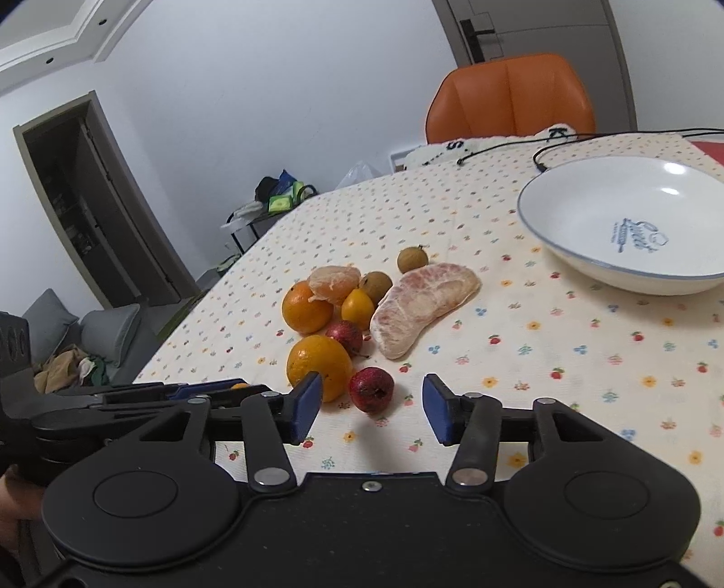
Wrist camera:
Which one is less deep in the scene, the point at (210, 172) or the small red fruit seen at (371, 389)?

The small red fruit seen at (371, 389).

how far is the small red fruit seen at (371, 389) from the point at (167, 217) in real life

2.80 m.

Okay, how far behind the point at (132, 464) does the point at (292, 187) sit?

1.82 m.

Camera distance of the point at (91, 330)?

1.33 m.

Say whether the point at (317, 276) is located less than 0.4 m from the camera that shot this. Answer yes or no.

Yes.

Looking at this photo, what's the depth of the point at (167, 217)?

2.32 m.

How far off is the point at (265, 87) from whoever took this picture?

1.59 m.

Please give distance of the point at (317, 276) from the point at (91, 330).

1.82 m.

